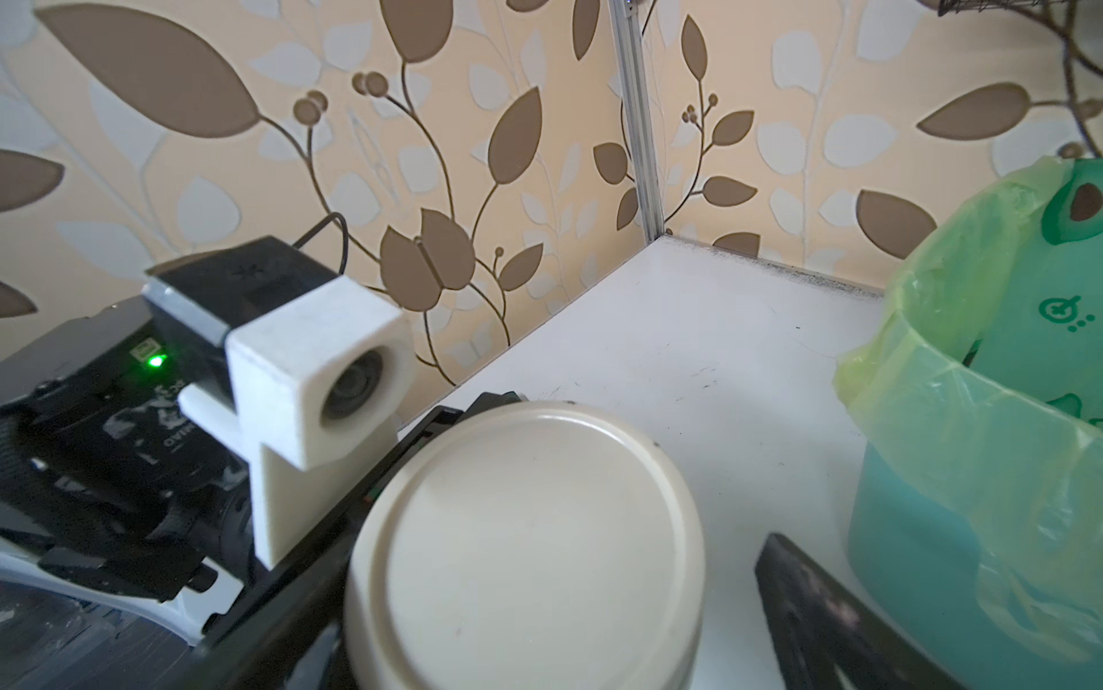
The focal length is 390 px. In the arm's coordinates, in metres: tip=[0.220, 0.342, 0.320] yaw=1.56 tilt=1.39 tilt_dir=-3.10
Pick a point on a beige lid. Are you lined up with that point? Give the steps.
Beige lid: at (524, 537)
Going straight down, the gripper lands at: (563, 558)
Error right in the picture ≈ -0.005 m
Error up in the picture ≈ -0.001 m
Picture right, in the arm's axes = (cos(yaw), sin(yaw)) = (cos(1.56), sin(1.56)) = (0.011, 1.000)
Picture up, in the arm's axes = (-sin(yaw), cos(yaw)) = (-1.000, 0.011)
Move = error right × picture right + error up × picture up = -0.005 × (0.011, 1.000) + (-0.001) × (-1.000, 0.011) = (0.001, -0.005) m
Target = tip + move = (0.220, 0.342) + (0.001, -0.005) = (0.221, 0.337) m
Length of the move = √(0.001² + (-0.005)²) = 0.005 m
Lined up (within 0.02 m)? 0.005 < 0.02, so yes
